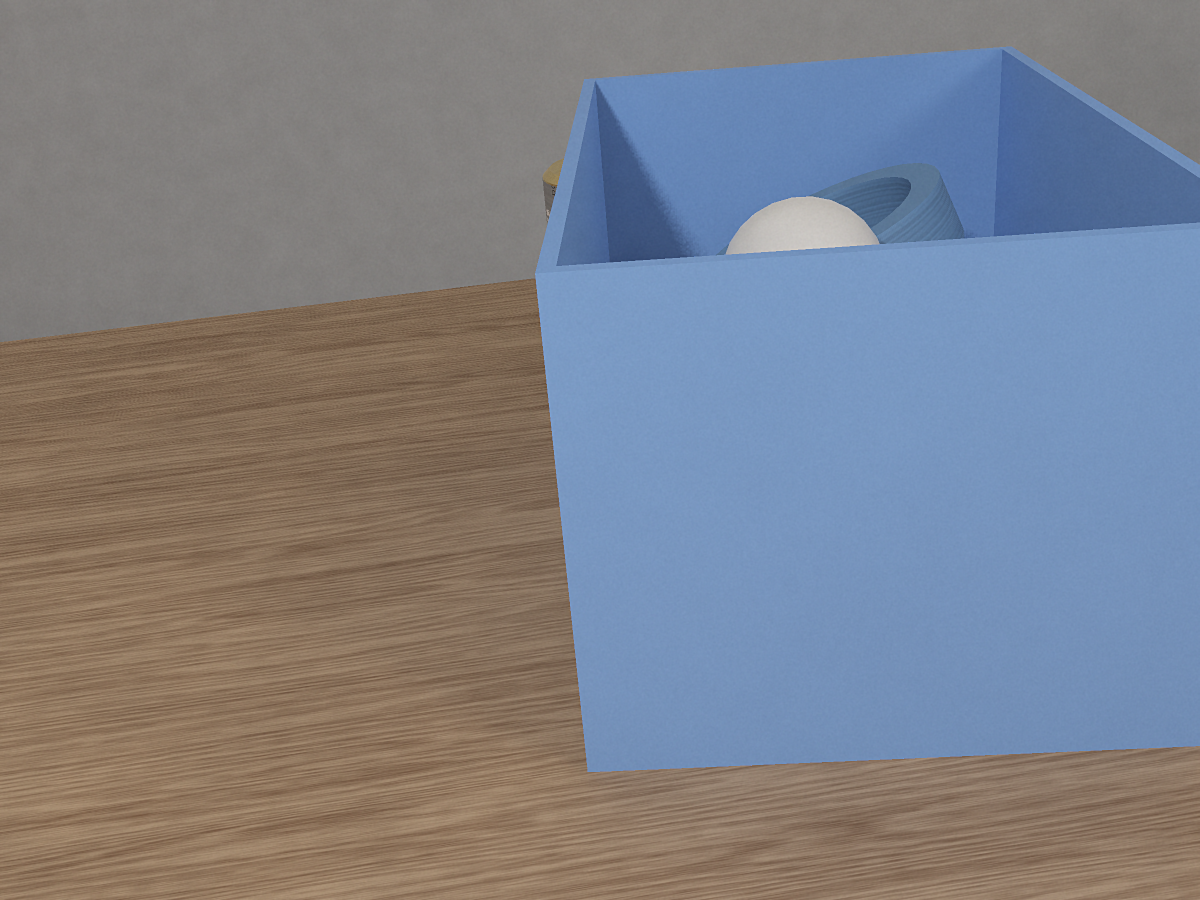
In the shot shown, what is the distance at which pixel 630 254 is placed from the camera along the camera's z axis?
0.664 metres

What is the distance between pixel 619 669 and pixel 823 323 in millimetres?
128

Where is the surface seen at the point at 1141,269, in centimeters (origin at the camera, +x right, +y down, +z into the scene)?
(14.5, -4.8, 35.7)

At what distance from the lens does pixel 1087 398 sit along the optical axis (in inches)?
14.69

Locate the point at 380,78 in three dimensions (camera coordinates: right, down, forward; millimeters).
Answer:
(-455, -770, 2759)

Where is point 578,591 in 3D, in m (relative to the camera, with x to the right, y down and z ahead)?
(-0.007, 0.043, 0.406)

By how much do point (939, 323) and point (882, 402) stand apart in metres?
0.027

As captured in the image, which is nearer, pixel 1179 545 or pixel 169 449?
pixel 1179 545

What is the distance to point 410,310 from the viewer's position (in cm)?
87.7

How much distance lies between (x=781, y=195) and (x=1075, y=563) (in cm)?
30.3

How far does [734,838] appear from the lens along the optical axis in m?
0.401

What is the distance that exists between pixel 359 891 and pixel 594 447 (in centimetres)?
14.9

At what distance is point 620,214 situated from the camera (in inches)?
25.82

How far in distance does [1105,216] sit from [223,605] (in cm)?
37.6

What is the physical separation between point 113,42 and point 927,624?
2.701m

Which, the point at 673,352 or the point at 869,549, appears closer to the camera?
the point at 673,352

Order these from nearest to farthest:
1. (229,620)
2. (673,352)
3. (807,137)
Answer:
(673,352)
(229,620)
(807,137)

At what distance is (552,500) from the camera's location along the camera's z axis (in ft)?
2.010

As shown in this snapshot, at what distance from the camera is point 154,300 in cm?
294.8

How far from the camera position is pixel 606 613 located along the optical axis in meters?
0.409

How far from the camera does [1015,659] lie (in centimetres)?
41.1

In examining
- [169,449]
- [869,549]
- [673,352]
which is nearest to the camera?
[673,352]

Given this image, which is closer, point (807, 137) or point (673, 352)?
point (673, 352)
